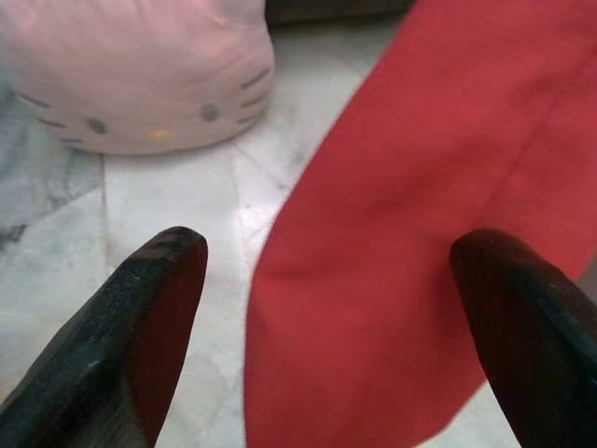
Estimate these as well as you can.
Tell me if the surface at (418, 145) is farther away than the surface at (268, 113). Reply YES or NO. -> NO
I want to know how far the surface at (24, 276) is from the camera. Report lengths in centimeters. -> 69.5 cm
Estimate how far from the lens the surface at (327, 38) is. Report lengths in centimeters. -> 85.5 cm
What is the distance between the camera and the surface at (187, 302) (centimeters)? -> 8.6 cm
